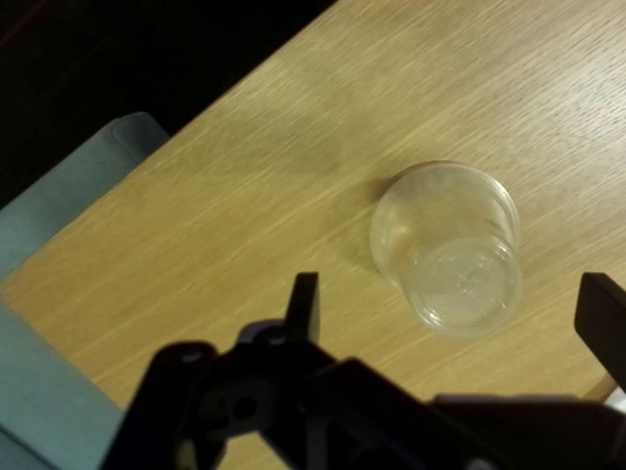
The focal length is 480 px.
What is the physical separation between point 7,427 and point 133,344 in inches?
22.91

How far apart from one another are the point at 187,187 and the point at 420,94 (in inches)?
6.18

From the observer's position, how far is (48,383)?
74.7 cm

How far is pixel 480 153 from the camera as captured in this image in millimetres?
290

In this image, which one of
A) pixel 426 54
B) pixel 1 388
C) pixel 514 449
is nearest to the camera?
pixel 514 449

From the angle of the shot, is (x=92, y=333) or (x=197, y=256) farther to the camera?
(x=92, y=333)

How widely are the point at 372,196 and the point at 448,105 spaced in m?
0.07

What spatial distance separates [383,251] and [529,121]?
12.0 cm

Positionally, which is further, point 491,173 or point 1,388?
point 1,388

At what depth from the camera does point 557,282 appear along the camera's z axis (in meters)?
0.32

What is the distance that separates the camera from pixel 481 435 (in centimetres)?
8.2

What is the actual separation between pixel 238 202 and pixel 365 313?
0.12 metres

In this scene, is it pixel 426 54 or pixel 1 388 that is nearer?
pixel 426 54

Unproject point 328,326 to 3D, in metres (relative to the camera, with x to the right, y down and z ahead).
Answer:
(0.012, 0.066, 0.346)

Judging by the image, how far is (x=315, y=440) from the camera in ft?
0.32

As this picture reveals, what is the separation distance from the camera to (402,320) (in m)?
0.34

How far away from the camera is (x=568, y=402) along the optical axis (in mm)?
92

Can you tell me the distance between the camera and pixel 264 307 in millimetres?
344

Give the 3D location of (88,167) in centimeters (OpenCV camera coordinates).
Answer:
(-28.6, -8.7, 64.4)

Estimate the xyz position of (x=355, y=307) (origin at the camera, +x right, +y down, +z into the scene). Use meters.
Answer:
(0.031, 0.052, 0.339)

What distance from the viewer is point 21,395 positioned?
75.9 cm

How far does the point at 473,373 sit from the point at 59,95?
100.9 cm

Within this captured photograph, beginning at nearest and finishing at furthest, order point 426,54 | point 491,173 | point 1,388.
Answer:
point 426,54, point 491,173, point 1,388
